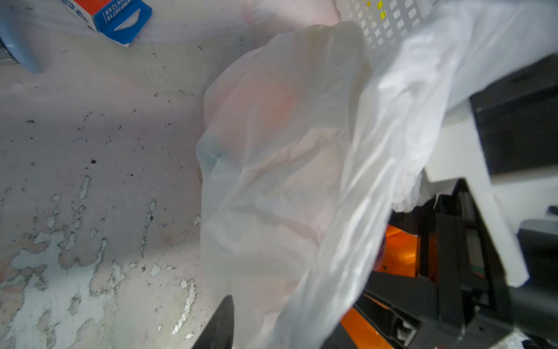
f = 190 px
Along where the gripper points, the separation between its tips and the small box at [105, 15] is 12.7 centimeters.
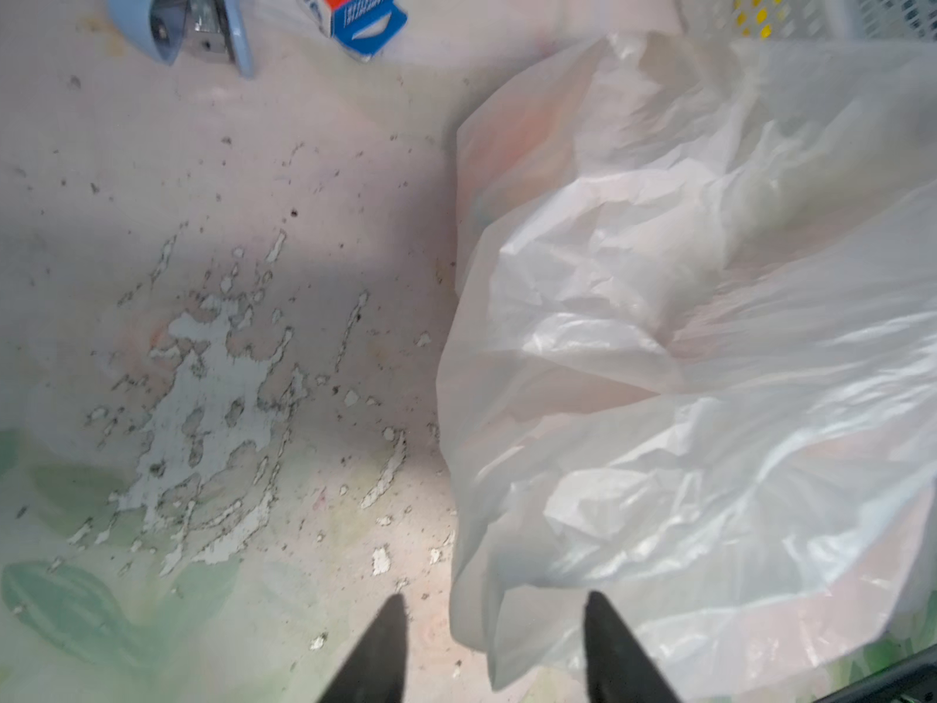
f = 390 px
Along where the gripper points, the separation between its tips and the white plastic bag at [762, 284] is 6.4 centimeters.
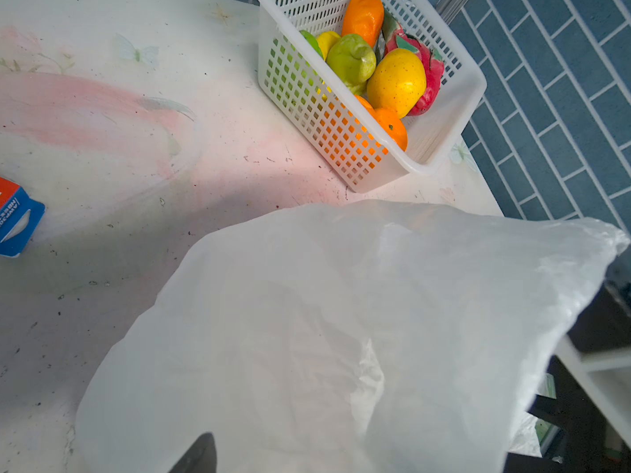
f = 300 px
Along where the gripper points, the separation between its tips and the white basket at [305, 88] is 30.9 centimeters.
